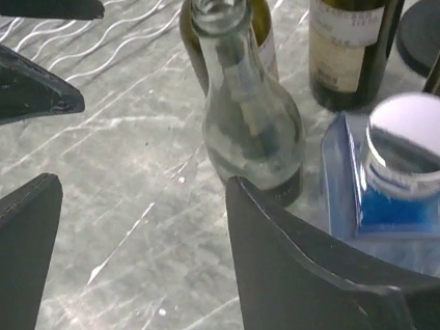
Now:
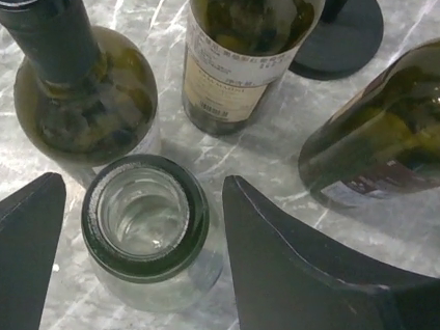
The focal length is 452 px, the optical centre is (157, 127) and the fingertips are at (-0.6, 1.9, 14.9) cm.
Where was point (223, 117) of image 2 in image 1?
[334, 85]
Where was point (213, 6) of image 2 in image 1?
out of view
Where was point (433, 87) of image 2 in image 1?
out of view
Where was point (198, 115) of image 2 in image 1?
[318, 88]
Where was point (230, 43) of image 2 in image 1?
[331, 1]
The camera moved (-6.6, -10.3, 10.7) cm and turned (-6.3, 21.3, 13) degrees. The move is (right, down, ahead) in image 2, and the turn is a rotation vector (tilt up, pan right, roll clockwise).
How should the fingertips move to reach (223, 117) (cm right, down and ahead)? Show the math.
In image 1: (334, 85)
Lens distortion: small
Without the rotation = (334, 85) rotated by (6.3, -21.3, -13) degrees = (142, 20)
Disparity in y = 20 − 117 = -97 px
Pixels from centre = 20 − 127 = -107 px
Depth = (focal length × move down − pixels from centre × move ahead) / disparity = (452 × (-10.3) − (-107) × 10.7) / (-97) = (-4655.6 − (-1144.9)) / (-97) = -3510.7 / (-97) = 36.2 cm
Right of the camera = (x − centre x) × depth / focal length = (223 − 157) × 36.2 / 452 = 5.3 cm
Down from the camera = (y − centre y) × depth / focal length = (117 − 127) × 36.2 / 452 = -0.8 cm
From the fingertips = (right, down, depth) − fingertips = (5.3, -0.8, 36.2) − (-0.6, 1.9, 14.9) = (5.9, -2.7, 21.3) cm
Between the fingers? no
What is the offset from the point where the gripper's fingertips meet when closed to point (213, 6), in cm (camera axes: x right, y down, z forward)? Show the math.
In image 1: out of view, so can't triangulate
Depth ≈ 24.0 cm
Right of the camera = (x − centre x) × depth / focal length = (213 − 157) × 24.0 / 452 = 3.0 cm
Down from the camera = (y − centre y) × depth / focal length = (6 − 127) × 24.0 / 452 = -6.4 cm
From the fingertips = (right, down, depth) − fingertips = (3.0, -6.4, 24.0) − (-0.6, 1.9, 14.9) = (3.6, -8.3, 9.1) cm
Between the fingers? no
